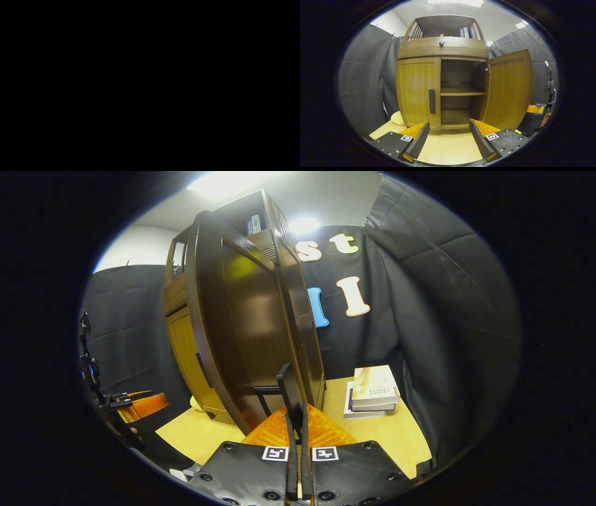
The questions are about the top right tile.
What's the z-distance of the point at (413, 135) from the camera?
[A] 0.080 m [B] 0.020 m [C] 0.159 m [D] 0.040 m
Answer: A
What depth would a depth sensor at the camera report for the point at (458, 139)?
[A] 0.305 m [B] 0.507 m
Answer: A
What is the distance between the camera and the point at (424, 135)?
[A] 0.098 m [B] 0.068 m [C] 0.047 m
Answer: A
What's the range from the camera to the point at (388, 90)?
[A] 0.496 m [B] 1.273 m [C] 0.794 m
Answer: C
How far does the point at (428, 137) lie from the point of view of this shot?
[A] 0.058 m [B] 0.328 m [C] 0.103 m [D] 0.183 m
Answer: B
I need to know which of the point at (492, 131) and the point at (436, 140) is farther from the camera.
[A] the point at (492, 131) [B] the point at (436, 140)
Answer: B
